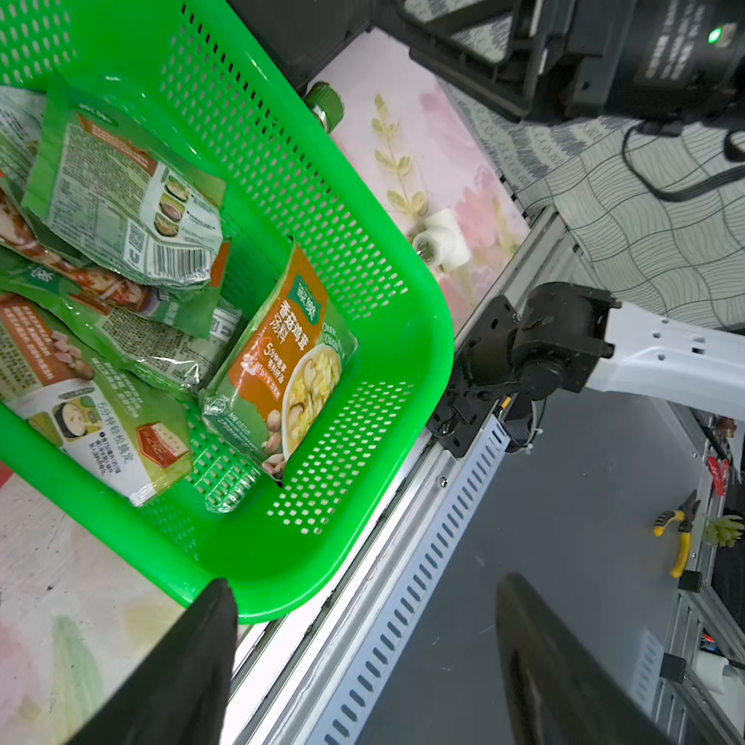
Horizontal direction for moving the green basket at (281, 541) to the large green packet at (123, 197)? (left/right)
Return JSON. Answer: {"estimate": "left"}
On the screen, to get to the green basket at (281, 541), which vertical direction does the large green packet at (123, 197) need to take? Return JSON. Answer: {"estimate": "down"}
Does a 7.2 inches forward stroke of the gripper leave the fingertips short of the green basket at (281, 541)? Return JSON. Answer: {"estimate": false}
